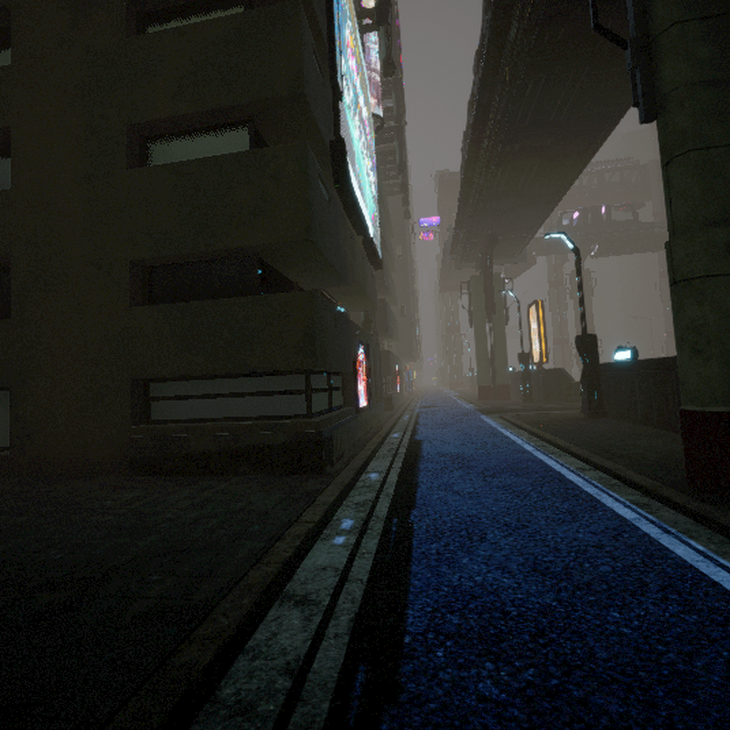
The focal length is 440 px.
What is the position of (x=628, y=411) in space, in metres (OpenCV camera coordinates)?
(8.28, 1.46, 14.33)

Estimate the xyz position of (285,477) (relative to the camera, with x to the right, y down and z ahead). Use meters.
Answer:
(-1.49, 2.07, 8.05)

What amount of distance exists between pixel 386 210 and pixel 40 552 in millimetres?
30255

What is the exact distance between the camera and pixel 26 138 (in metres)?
9.38

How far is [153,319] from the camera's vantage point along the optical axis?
8.79 m

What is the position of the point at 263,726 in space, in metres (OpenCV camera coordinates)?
(-0.52, 1.84, 2.25)

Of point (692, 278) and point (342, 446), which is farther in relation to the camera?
point (342, 446)

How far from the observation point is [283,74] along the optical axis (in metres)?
8.57

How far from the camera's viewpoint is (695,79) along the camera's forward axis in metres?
6.16

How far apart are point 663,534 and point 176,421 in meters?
8.32

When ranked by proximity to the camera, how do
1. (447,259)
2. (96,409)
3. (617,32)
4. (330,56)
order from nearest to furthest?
(96,409) < (330,56) < (617,32) < (447,259)

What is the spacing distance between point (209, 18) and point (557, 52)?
987 centimetres

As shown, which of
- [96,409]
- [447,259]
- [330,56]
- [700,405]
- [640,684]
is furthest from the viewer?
[447,259]

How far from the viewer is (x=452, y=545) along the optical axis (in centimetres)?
461

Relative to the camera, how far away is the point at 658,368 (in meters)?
12.6

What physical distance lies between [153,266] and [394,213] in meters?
37.8

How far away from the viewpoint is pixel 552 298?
69035 millimetres

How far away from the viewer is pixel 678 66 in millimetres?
6200

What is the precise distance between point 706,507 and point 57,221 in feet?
41.0

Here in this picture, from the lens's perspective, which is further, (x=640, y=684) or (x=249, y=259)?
(x=249, y=259)

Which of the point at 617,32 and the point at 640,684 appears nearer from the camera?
the point at 640,684

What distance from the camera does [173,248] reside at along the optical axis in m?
8.78

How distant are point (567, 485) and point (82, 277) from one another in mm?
10165
